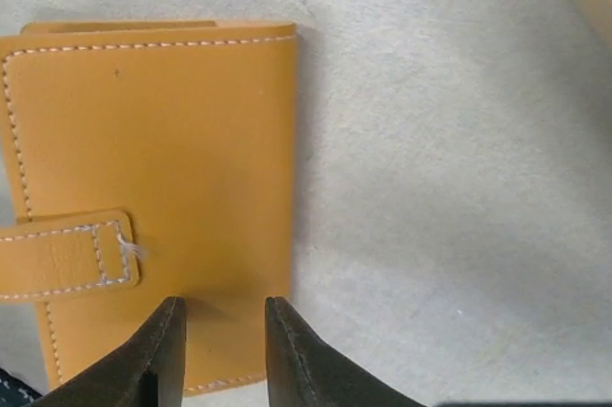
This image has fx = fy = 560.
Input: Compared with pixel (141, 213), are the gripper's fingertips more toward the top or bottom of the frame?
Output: Bottom.
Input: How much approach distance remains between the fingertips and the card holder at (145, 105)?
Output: About 2.6 centimeters.
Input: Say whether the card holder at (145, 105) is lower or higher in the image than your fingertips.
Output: Higher.
